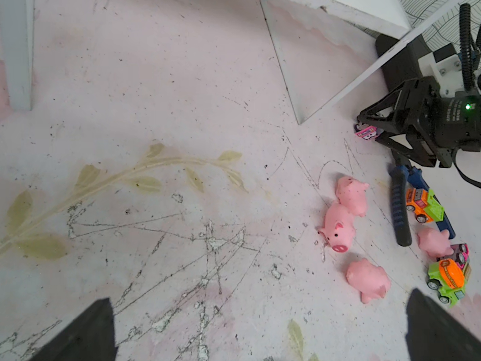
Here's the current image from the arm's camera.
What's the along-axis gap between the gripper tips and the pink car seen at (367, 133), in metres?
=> 0.344
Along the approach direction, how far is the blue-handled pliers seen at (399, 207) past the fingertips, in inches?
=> 10.4
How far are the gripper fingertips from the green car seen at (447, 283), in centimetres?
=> 38.3
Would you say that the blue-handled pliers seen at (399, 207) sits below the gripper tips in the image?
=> no
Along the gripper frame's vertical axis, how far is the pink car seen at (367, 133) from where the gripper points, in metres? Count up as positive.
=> -0.104
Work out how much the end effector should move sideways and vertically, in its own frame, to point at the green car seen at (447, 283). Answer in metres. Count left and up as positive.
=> -0.230, -0.229
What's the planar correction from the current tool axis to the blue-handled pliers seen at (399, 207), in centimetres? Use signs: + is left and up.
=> -18.2, -16.8
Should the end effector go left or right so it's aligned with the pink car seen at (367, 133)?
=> right
